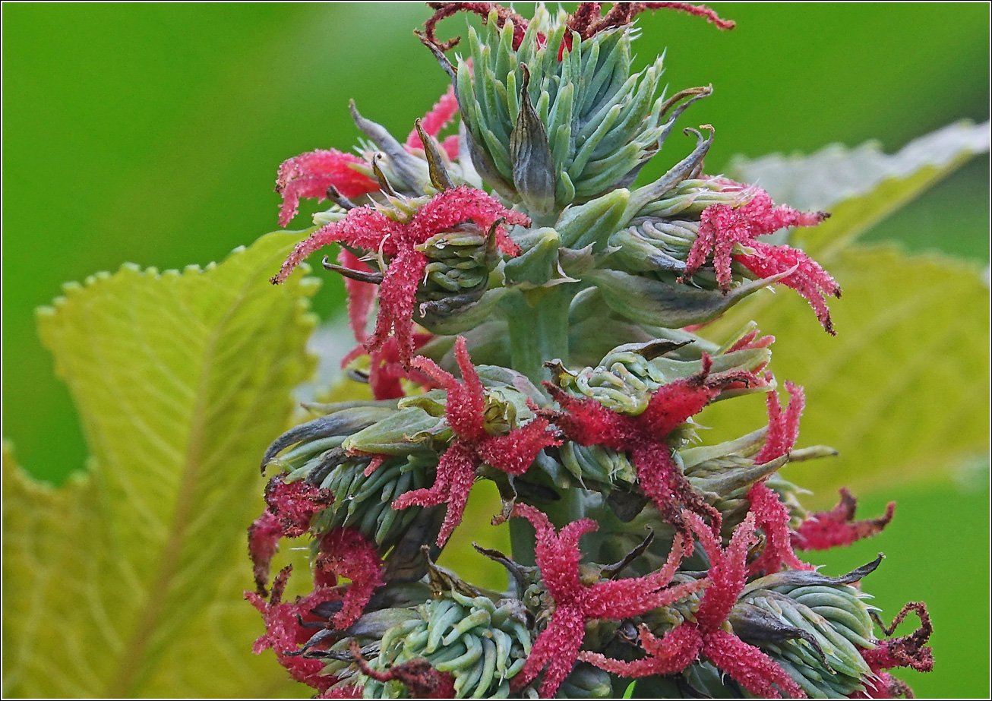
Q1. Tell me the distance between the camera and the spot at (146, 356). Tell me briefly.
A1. Estimated at 14.0 cm.

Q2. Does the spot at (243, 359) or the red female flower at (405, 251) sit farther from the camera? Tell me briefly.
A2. Looks like the spot at (243, 359).

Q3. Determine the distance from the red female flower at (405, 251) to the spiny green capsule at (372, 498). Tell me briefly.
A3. Best guess: 1.8 cm.

